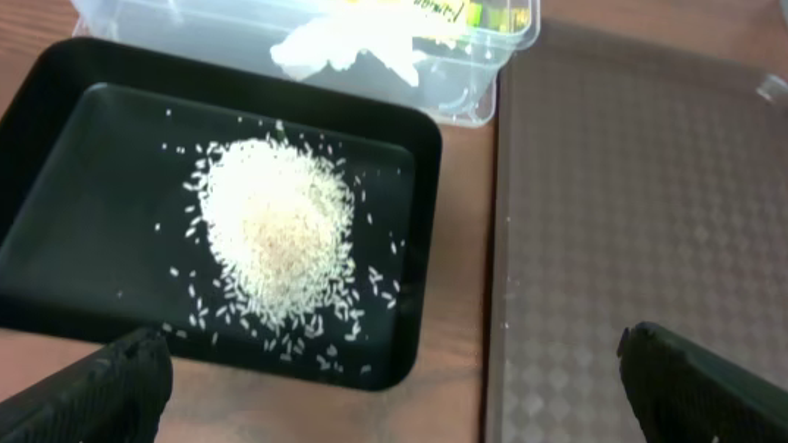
left or right for the brown tray at [671, 219]
Tell me briefly.
Confirmed: right.
The distance from the gripper fingertips to the black tray at [57, 242] is what, in mm? Tell me briefly.
Approximately 291 millimetres.
Would the hand remain short of the brown tray at [671, 219] following a 500 millimetres forward move along its axis?
No.
